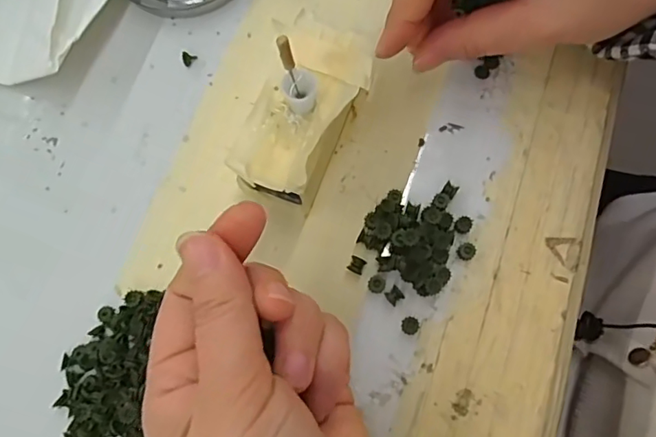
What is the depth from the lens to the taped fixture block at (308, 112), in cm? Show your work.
Edge pixels: (334, 30), (268, 195)
Real size across the line of sight ≈ 8.0 cm
Size in pixels = √((334 − 268)² + (195 − 30)²) = 178 px
Focal length ≈ 540 px
Distance = focal length × real size / size in pixels = 540 × 8.0 / 178 = 24.3 cm
